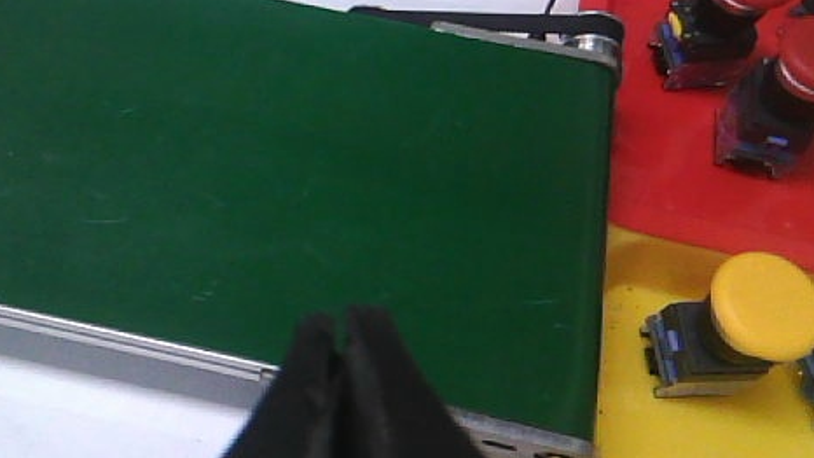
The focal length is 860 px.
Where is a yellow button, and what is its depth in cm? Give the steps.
Pixel: (767, 305)
Endpoints: (767, 254), (767, 359)
Size in the image = 359 − 254 = 105 px
Real size ≈ 3.6 cm
Distance = focal length × real size ÷ size in the image = 860 × 3.6 ÷ 105 = 29.5 cm
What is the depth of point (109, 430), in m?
0.338
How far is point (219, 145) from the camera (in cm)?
32.2
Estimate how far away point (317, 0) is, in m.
0.444
